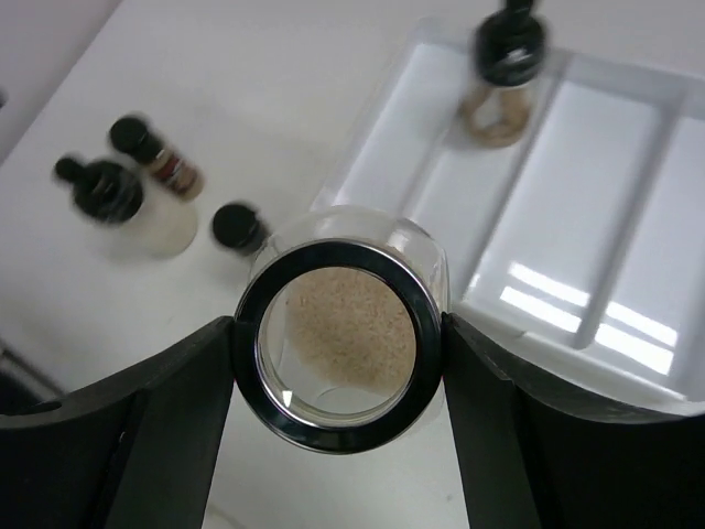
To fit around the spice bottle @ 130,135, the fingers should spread 3.0 cm.
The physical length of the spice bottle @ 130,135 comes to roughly 10.7 cm.
